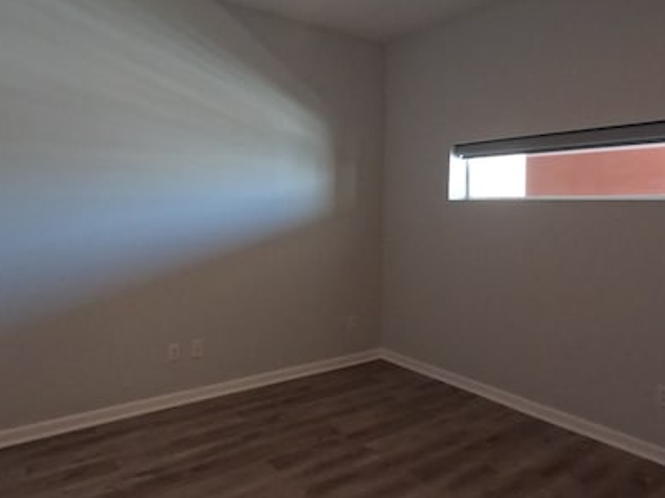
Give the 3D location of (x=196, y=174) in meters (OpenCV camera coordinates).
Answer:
(-0.90, -0.50, 3.37)

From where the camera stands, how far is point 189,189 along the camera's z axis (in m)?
3.35

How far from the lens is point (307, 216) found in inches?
153

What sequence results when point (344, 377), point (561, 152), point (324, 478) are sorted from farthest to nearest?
point (344, 377) → point (561, 152) → point (324, 478)

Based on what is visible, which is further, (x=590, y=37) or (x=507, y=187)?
(x=507, y=187)

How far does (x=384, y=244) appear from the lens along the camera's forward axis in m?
4.30

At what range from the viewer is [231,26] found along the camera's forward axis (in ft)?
11.2

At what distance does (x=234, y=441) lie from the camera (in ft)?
9.49

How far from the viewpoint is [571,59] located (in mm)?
2880

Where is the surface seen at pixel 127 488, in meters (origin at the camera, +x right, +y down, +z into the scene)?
(-0.93, 1.08, 2.44)

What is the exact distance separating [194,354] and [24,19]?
2.21 metres

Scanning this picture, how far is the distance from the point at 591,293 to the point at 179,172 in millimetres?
2611

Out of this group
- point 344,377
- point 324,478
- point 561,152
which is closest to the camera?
point 324,478

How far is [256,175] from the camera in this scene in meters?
3.62

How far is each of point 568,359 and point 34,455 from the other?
2.96m

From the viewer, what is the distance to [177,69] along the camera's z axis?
323cm

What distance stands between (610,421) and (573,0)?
7.91ft

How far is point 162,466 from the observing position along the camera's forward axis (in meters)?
2.64

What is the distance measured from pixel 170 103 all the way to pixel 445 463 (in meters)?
2.63

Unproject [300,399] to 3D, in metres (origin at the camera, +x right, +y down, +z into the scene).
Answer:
(-0.21, 0.98, 3.46)

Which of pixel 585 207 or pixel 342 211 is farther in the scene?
pixel 342 211

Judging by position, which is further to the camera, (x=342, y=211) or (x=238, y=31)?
(x=342, y=211)

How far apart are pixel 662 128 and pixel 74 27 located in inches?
129
